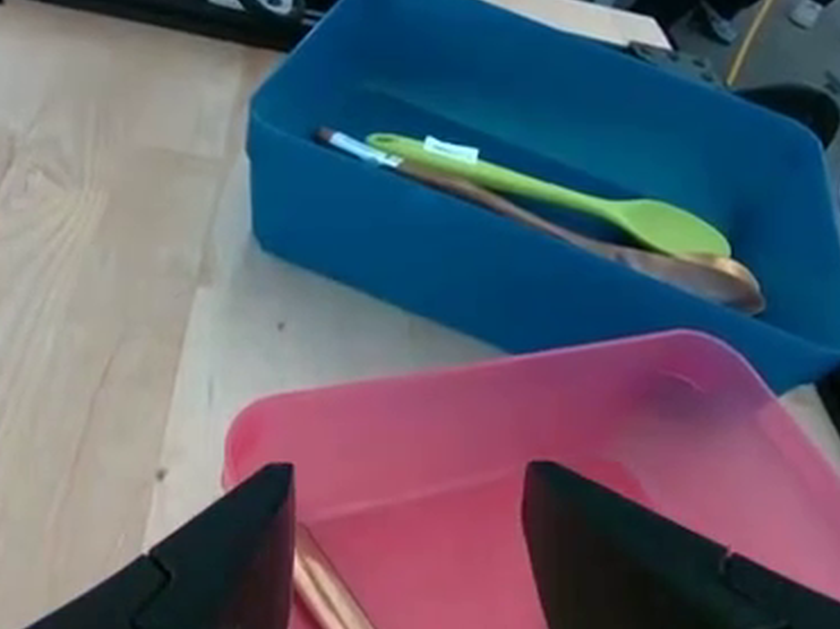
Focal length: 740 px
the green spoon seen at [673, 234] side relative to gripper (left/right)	right
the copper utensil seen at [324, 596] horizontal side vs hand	left
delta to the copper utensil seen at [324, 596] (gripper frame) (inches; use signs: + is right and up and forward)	(-1, -4, 4)
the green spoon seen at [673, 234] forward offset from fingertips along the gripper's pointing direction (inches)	11
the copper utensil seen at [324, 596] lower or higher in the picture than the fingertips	lower
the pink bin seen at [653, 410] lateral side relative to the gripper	right
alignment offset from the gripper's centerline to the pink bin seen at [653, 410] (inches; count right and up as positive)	(4, -2)
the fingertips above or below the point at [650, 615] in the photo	above
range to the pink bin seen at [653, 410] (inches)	11
